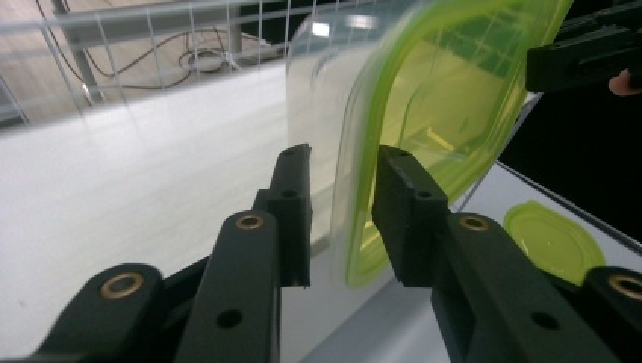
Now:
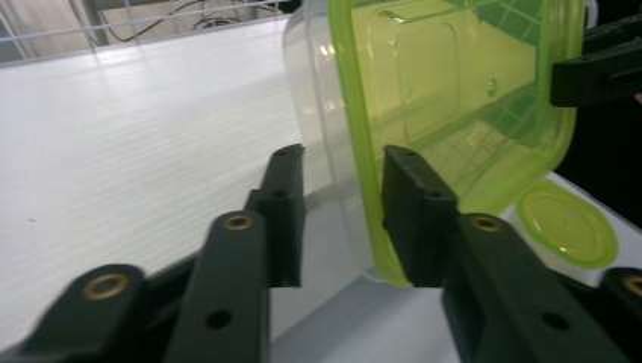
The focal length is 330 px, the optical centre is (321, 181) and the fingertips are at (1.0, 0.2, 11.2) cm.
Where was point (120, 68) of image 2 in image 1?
[108, 131]
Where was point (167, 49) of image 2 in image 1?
[154, 107]
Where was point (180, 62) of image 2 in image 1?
[168, 119]
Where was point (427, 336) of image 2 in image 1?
out of view
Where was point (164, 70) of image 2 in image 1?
[152, 128]
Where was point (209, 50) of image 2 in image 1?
[196, 105]
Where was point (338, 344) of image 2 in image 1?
out of view
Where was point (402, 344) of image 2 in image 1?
out of view
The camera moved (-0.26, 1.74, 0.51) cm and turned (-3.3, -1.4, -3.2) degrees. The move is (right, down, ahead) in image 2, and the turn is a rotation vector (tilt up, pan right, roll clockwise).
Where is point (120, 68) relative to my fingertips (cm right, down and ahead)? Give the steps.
Same point in image 1: (108, 131)
Lens distortion: small
With the camera's turn undone = (108, 131) rotated by (3.3, 1.4, 3.2) degrees = (121, 101)
Disparity in y = 101 - 68 = 33 px
Pixels from centre = 101 - 181 = -80 px
Depth = (focal length * move down - pixels from centre * move ahead) / disparity = (330 * 1.74 - (-80) * 0.51) / 33 = (574.2 - (-40.8)) / 33 = 615 / 33 = 18.6 cm
Right of the camera ~ -11.5 cm
Down from the camera ~ -6.5 cm
From the fingertips = (right, down, depth) - fingertips = (-11.5, -6.5, 18.6) - (1.0, 0.2, 11.2) = (-12.5, -6.7, 7.4) cm
If I closed now, would that point be between the fingertips? no
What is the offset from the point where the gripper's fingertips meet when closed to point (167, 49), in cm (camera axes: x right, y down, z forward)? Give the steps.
Same point in image 1: (154, 107)
Lens distortion: small
With the camera's turn undone = (154, 107) rotated by (3.3, 1.4, 3.2) degrees = (166, 79)
Disparity in y = 79 - 49 = 30 px
Pixels from centre = 79 - 181 = -102 px
Depth = (focal length * move down - pixels from centre * move ahead) / disparity = (330 * 1.74 - (-102) * 0.51) / 30 = (574.2 - (-52.02)) / 30 = 626.22 / 30 = 20.9 cm
Right of the camera = (x - centre x) * depth / focal length = (167 - 321) * 20.9 / 330 = -9.8 cm
Down from the camera = (y - centre y) * depth / focal length = (49 - 181) * 20.9 / 330 = -8.4 cm
From the fingertips = (right, down, depth) - fingertips = (-9.8, -8.4, 20.9) - (1.0, 0.2, 11.2) = (-10.8, -8.6, 9.7) cm
If I closed now, would that point be between the fingertips? no
